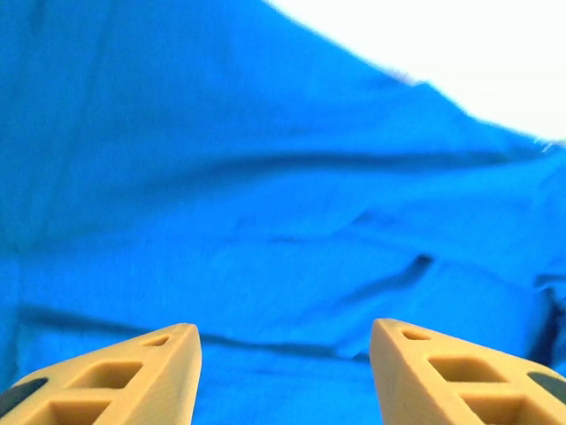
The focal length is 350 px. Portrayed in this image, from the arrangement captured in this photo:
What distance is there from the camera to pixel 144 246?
0.139 meters

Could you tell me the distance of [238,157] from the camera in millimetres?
151

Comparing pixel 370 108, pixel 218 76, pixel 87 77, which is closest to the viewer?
pixel 87 77

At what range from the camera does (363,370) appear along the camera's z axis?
197 millimetres

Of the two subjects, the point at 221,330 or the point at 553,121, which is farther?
the point at 553,121

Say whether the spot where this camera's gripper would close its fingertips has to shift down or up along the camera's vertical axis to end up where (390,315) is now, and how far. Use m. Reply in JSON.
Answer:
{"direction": "down", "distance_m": 0.028}

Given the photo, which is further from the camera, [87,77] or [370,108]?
[370,108]

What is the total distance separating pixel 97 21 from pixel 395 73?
15.2 cm

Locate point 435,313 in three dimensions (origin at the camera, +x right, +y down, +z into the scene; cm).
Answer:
(10.3, 6.8, 22.5)

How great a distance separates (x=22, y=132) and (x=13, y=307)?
0.062 m

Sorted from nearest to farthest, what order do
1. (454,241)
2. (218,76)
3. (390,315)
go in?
(218,76)
(390,315)
(454,241)

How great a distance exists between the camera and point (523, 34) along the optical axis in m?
0.252

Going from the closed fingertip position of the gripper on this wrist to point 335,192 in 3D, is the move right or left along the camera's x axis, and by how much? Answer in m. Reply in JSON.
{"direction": "right", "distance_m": 0.028}

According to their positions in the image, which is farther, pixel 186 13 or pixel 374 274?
pixel 374 274

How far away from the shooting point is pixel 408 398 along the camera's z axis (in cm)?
6.9

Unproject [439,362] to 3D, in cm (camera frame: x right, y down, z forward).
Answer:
(3.3, 3.1, 7.1)

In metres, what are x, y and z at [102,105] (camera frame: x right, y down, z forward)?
(-0.066, -0.039, 0.127)

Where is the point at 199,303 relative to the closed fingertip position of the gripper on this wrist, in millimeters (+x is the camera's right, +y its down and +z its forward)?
(-36, 6, 57)

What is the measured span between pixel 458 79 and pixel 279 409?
0.226 metres

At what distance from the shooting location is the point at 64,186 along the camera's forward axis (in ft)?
0.407

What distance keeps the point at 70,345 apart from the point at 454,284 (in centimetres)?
22.1

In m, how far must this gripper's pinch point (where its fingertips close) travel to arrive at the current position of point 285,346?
0.084

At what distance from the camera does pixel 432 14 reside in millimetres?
208

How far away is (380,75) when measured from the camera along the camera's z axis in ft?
0.611

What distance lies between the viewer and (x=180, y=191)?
5.58 inches

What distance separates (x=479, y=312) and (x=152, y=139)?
0.249 m

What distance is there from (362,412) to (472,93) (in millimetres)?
216
